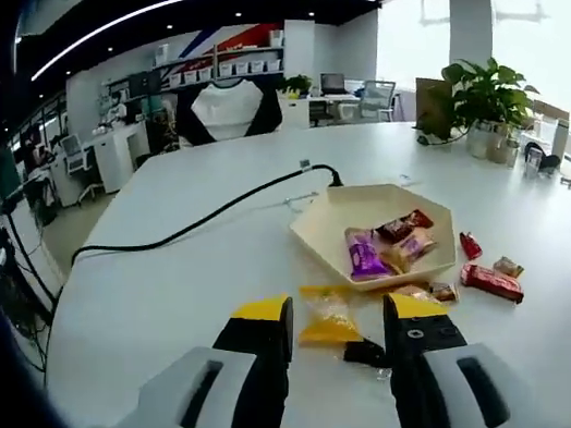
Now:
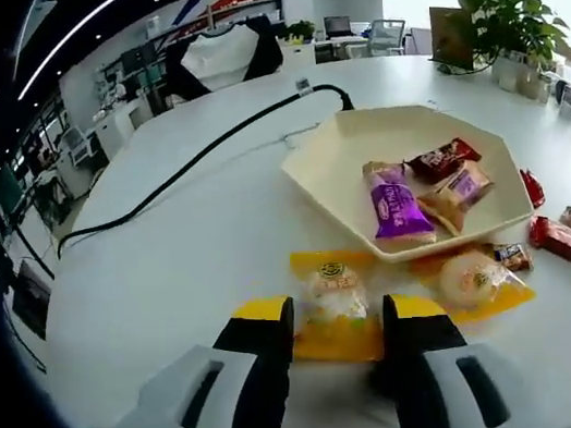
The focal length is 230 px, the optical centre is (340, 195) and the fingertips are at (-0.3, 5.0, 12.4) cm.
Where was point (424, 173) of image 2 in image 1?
[387, 236]
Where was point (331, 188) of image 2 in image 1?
[323, 244]
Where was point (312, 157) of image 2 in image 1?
[310, 221]
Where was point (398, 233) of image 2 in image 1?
[365, 274]
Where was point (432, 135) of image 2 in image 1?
[397, 207]
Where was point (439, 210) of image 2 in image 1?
[392, 261]
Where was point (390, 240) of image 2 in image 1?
[360, 277]
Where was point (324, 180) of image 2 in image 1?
[318, 237]
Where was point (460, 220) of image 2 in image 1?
[407, 267]
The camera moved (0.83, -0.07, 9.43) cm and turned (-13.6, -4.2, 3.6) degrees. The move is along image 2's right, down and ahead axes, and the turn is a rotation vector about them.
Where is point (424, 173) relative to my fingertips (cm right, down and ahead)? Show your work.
In image 1: (387, 236)
Lens distortion: too large to triangulate
Depth: about 18.7 cm
Right of the camera: about 7.2 cm
Down from the camera: about -1.8 cm
From the fingertips = (right, down, depth) - fingertips = (7.2, -1.8, 18.7) - (-0.3, 5.0, 12.4) = (7.5, -6.8, 6.3) cm
Would the fingertips close on that exact spot? no
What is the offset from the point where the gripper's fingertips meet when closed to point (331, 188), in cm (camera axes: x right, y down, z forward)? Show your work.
In image 1: (323, 244)
Lens distortion: small
Without the rotation = (323, 244) rotated by (13.6, 4.2, -3.6) degrees = (341, 189)
Parallax in x = 341 - 331 = 10 px
Pixels from centre = 341 - 340 = 1 px
Depth = (focal length * move right - pixels from centre * move ahead) / parallax = (230 * 0.83 - 1 * 9.43) / 10 = (190.9 - 9.43) / 10 = 181.47 / 10 = 18.1 cm
Right of the camera = (x - centre x) * depth / focal length = (331 - 340) * 18.1 / 230 = -0.7 cm
Down from the camera = (y - centre y) * depth / focal length = (188 - 195) * 18.1 / 230 = -0.6 cm
From the fingertips = (right, down, depth) - fingertips = (-0.7, -0.6, 18.1) - (-0.3, 5.0, 12.4) = (-0.4, -5.6, 5.7) cm
Would the fingertips close on that exact spot? no
